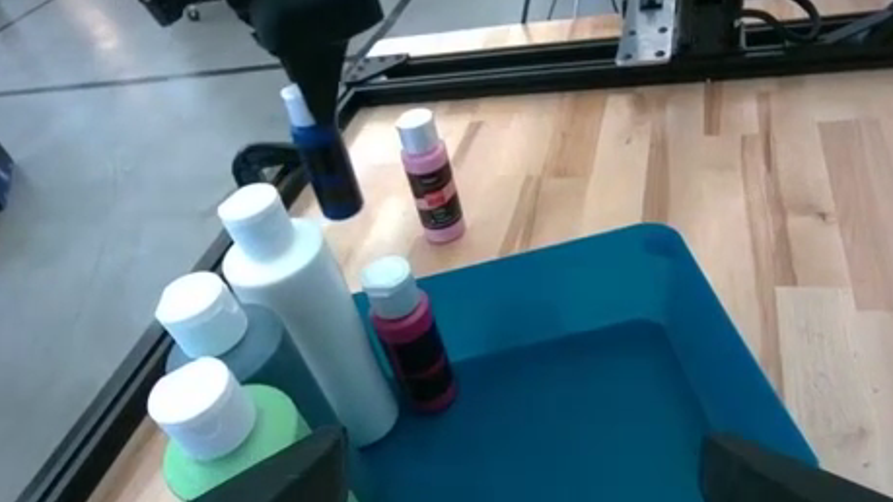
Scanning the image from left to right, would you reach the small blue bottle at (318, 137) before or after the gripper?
before

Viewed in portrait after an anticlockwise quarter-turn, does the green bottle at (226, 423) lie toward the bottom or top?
bottom

